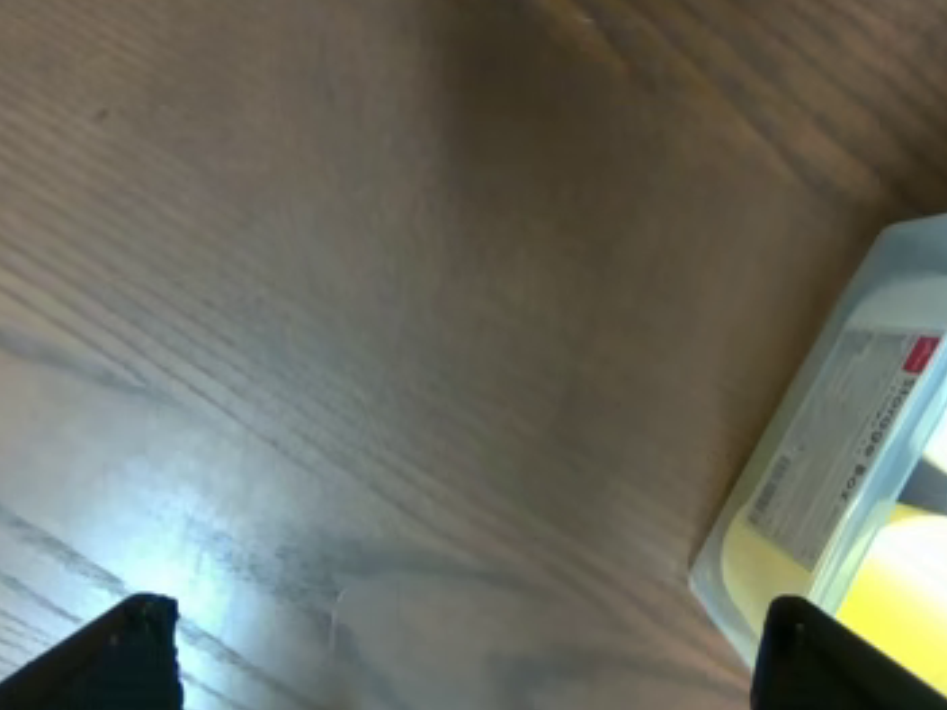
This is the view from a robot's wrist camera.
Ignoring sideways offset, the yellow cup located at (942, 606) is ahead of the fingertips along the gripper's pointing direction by 4.9 in.
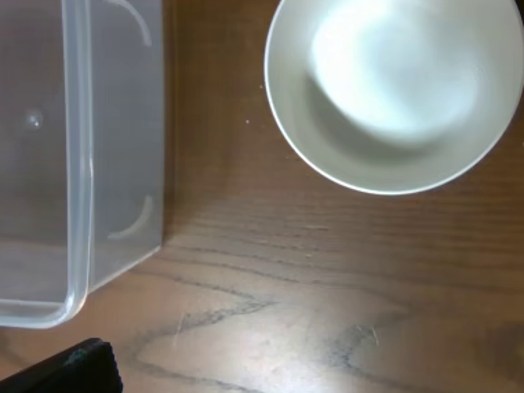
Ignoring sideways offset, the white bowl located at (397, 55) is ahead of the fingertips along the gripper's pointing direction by 7.5 in.
